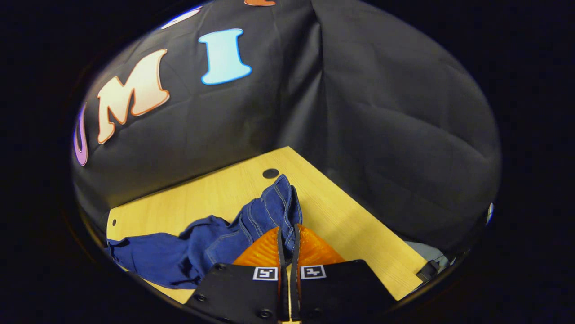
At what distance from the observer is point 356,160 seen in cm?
62.0

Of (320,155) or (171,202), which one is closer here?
(171,202)

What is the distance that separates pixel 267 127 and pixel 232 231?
1.367ft

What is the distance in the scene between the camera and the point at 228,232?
0.258 meters

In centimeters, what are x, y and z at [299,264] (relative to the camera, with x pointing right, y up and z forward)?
(0.7, -7.2, 7.3)

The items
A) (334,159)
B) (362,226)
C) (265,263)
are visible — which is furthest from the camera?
(334,159)

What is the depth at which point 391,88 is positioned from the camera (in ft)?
1.064

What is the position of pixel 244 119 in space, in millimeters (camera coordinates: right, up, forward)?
(-145, 174, 448)

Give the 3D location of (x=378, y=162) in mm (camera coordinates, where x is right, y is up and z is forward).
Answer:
(370, 15, 510)

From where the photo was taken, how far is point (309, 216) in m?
0.317

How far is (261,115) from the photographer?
0.478 m

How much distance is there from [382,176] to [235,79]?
2.191ft

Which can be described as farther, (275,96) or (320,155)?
(320,155)

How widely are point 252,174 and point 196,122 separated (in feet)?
0.881

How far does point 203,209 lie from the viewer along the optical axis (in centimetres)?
35.3

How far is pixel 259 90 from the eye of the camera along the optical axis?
401mm

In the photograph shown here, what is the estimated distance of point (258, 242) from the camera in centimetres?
10.2

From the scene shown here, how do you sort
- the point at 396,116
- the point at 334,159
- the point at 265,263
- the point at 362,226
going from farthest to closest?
the point at 334,159 → the point at 396,116 → the point at 362,226 → the point at 265,263

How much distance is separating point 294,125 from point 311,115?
9.5 cm

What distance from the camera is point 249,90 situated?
0.382 meters

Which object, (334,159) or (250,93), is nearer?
(250,93)

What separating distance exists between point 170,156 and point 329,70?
2.332ft

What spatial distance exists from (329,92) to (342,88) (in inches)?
3.01
